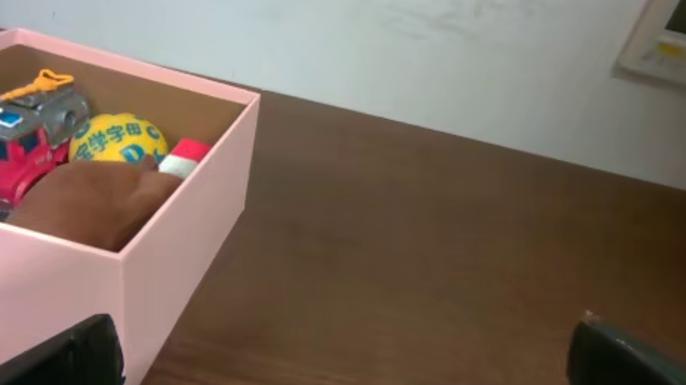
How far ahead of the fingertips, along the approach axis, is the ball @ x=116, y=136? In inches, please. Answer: Around 9 inches forward.
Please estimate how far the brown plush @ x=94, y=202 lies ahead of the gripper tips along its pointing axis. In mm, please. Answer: The brown plush @ x=94, y=202: 149 millimetres.
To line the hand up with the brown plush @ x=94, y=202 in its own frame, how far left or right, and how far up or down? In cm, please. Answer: The gripper should go 14 centimetres left and 5 centimetres down.
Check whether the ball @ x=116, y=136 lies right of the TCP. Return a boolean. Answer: false
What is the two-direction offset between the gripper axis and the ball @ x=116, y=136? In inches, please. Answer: The sideways and vertical offset from the gripper's axis to the ball @ x=116, y=136 is 6 inches left and 2 inches down.
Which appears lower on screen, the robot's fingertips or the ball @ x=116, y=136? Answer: In the frame, the robot's fingertips appear lower than the ball @ x=116, y=136.
